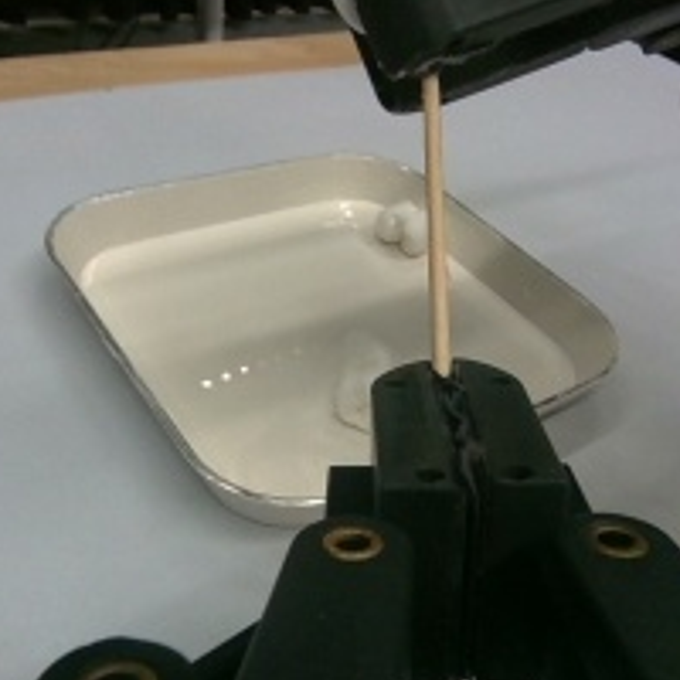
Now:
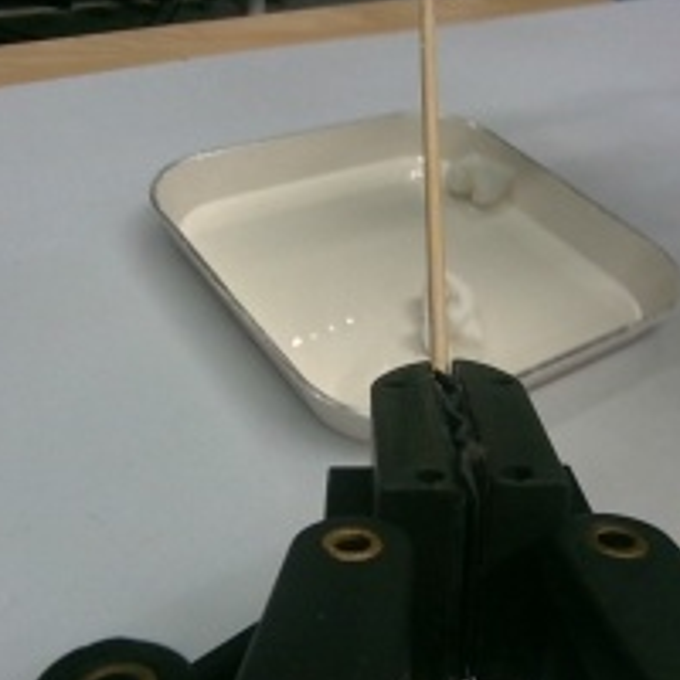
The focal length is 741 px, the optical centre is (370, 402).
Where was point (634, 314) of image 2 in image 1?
[568, 379]
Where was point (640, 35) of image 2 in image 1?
[586, 79]
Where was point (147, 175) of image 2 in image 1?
[46, 216]
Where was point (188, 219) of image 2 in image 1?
[87, 267]
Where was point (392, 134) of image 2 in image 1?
[319, 177]
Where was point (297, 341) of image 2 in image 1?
[197, 409]
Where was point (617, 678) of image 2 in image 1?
on the gripper
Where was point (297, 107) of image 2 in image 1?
[223, 144]
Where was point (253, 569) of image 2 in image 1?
out of view
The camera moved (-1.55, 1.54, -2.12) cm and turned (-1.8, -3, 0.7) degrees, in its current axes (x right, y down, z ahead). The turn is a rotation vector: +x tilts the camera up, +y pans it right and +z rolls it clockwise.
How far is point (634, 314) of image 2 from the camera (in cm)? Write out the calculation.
In image 1: (568, 379)
Lens distortion: small
Without the rotation = (568, 379) rotated by (1.8, 3, -0.7) degrees = (610, 352)
Shift in y = 352 - 314 = 38 px
Pixels from centre = 352 - 402 = -50 px
Depth = (focal length * move down - pixels from centre * move ahead) / shift = (741 * 1.54 - (-50) * (-2.12)) / 38 = (1141.14 - 106) / 38 = 1035.14 / 38 = 27.2 cm
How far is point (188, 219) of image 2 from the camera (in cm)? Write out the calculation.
In image 1: (87, 267)
Lens distortion: small
Without the rotation = (87, 267) rotated by (1.8, 3, -0.7) degrees = (127, 249)
Shift in x = 127 - 188 = -61 px
Pixels from centre = 127 - 370 = -243 px
Depth = (focal length * move right - pixels from centre * move ahead) / shift = (741 * (-1.55) - (-243) * (-2.12)) / (-61) = (-1148.55 - 515.16) / (-61) = -1663.71 / (-61) = 27.3 cm
